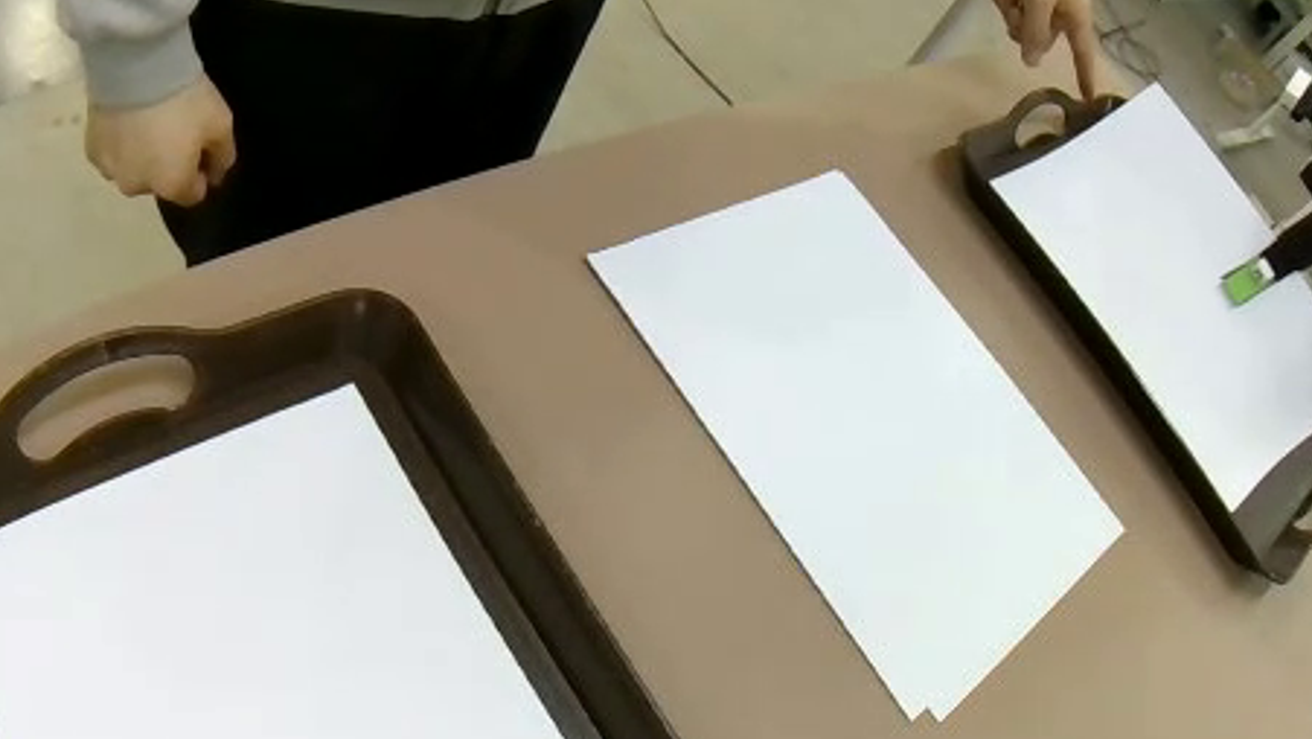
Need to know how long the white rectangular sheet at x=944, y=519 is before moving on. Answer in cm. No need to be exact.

around 30 centimeters

